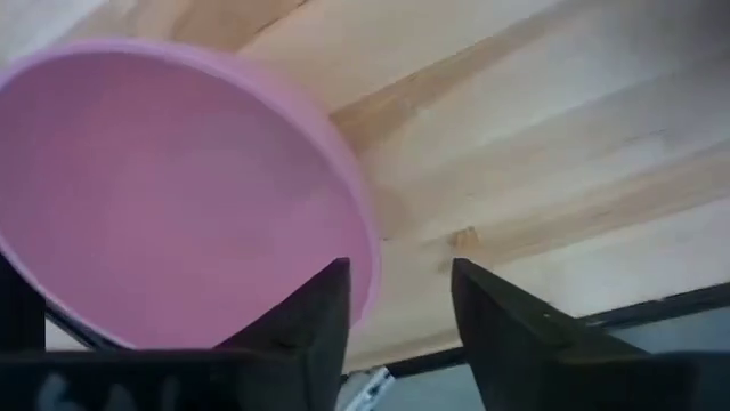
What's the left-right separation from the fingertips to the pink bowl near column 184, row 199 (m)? left 0.113 metres
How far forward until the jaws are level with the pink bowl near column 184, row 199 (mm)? 98 millimetres
